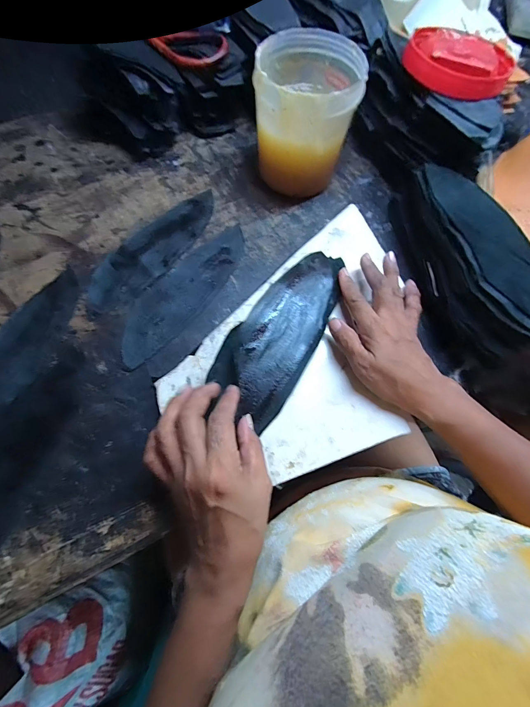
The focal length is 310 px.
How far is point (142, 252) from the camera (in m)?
0.388
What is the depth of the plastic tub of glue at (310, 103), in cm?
38.7
